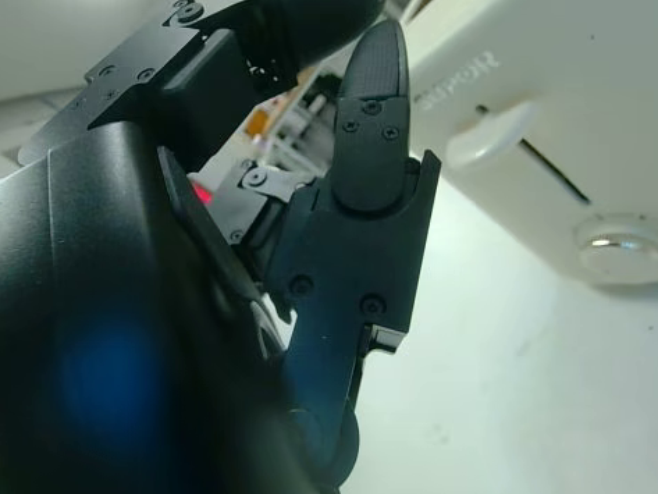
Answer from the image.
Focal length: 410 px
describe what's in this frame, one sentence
A black jointed gripper is in the foreground over a white surface, next to a white appliance that looks like a toaster, with a blurry room behind.
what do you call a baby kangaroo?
A joey
need distance the spot at pixel (491, 319) to the dial at (630, 245)
(in m)
0.118 meters
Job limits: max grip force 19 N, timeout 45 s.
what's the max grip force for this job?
The max grip force is 19 N.
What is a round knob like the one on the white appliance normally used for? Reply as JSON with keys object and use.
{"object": "round knob", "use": "turning to adjust a setting"}
Can you tell how far the dial at (630, 245) is from the camera in m?
0.175 meters
is the spot at pixel (31, 57) nearer to camera compared to the lever at (484, 134)
No
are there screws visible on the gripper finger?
Yes, several screws are visible on it.
